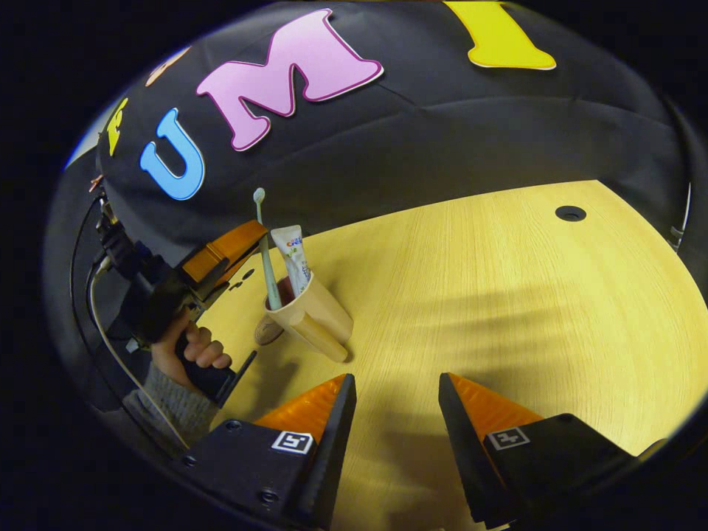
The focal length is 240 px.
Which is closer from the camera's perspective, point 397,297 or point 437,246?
point 397,297

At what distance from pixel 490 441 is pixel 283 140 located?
562 millimetres

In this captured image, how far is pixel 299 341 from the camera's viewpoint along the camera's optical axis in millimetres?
337

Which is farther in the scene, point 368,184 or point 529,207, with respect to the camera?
point 368,184

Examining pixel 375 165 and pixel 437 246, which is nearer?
pixel 437 246

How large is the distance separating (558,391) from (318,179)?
0.570 meters

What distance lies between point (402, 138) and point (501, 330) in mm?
392

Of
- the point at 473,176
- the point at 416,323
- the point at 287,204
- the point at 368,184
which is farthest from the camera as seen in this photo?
the point at 287,204

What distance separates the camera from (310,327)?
21.6 cm

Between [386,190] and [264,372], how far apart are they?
1.512ft

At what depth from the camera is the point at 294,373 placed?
0.284 meters

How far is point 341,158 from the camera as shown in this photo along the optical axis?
441 mm

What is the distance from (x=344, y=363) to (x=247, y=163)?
20.71 inches

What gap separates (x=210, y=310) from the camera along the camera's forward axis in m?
0.696

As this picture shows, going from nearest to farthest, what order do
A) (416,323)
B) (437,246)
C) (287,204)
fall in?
1. (416,323)
2. (437,246)
3. (287,204)

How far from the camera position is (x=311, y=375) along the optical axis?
0.880 ft

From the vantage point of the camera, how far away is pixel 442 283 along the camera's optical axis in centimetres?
28.9

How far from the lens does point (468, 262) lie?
0.967ft

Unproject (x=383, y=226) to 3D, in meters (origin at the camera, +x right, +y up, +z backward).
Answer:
(0.064, 0.101, -0.523)

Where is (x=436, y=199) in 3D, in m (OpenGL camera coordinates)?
(0.178, 0.167, -0.480)

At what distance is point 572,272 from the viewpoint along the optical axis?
185 mm

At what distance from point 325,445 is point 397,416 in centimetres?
13.7

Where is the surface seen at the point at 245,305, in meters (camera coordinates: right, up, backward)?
(-0.280, -0.112, -0.556)
